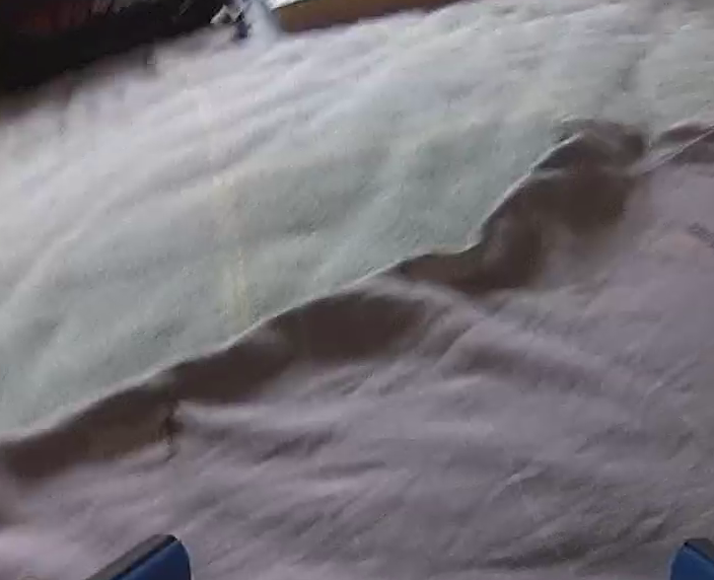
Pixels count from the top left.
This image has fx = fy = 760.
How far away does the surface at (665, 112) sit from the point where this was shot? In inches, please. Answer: 13.4
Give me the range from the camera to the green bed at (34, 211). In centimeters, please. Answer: 35.3
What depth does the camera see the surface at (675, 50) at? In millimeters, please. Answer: 416
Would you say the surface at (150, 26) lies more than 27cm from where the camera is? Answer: yes
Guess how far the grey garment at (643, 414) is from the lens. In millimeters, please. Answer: 184
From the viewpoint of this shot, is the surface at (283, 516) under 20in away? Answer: yes
